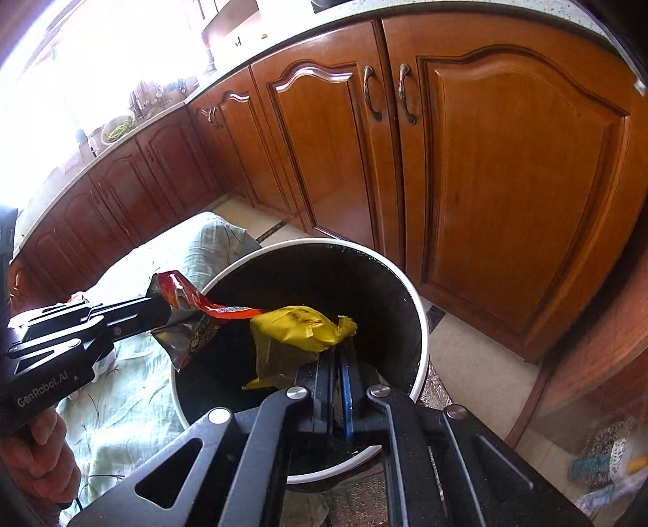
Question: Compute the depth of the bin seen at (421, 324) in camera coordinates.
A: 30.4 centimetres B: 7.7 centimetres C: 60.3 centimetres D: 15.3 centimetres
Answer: D

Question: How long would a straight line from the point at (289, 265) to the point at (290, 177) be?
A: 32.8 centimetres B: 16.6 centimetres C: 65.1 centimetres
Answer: C

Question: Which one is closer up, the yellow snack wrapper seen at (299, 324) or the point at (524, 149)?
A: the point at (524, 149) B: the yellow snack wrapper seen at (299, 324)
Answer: B

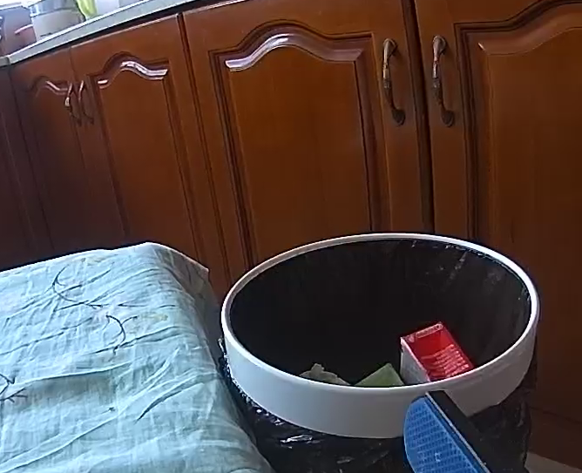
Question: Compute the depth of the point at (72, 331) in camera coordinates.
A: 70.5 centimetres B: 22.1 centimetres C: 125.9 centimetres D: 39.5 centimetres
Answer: D

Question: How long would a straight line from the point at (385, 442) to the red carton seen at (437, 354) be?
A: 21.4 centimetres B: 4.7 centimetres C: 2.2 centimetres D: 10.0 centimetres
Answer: D

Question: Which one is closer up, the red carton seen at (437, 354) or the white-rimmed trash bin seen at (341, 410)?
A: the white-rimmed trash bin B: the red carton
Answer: A

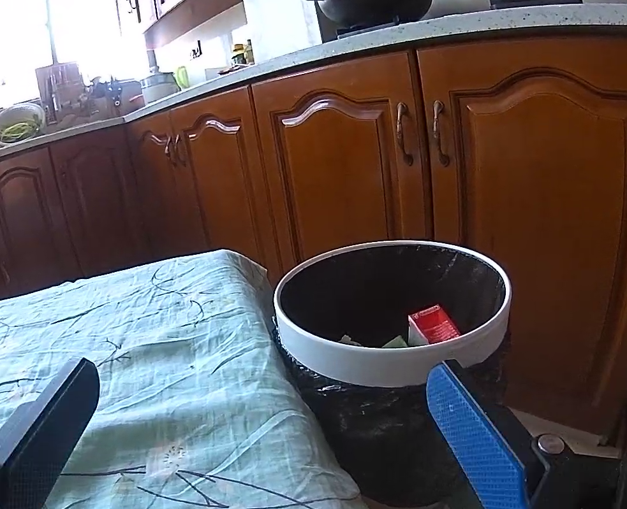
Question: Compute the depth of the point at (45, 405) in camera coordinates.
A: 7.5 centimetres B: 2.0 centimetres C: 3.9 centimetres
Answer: A

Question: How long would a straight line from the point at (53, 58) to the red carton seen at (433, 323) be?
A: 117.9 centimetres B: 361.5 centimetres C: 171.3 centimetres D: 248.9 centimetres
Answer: D

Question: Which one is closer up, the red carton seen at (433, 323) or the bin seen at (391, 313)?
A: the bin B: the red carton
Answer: B

